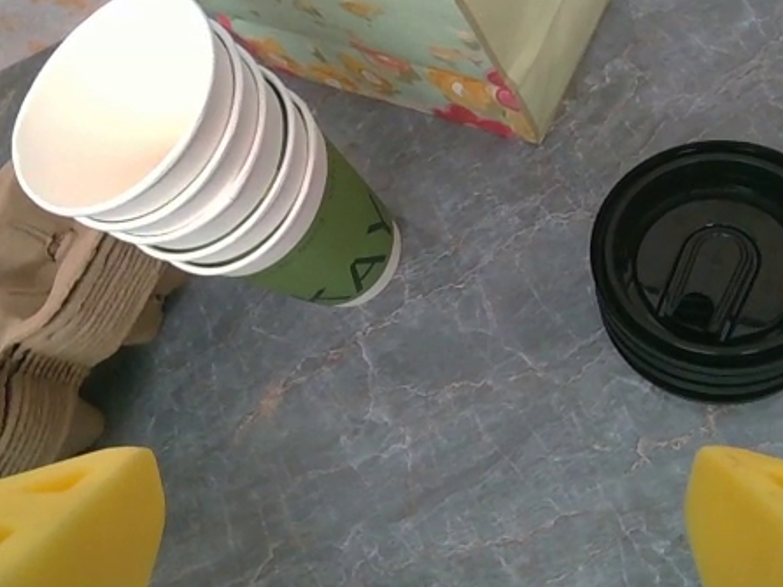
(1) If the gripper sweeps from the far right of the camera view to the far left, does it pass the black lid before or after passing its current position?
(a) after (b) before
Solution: b
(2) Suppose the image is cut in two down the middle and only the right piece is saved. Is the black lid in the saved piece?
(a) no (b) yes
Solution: b
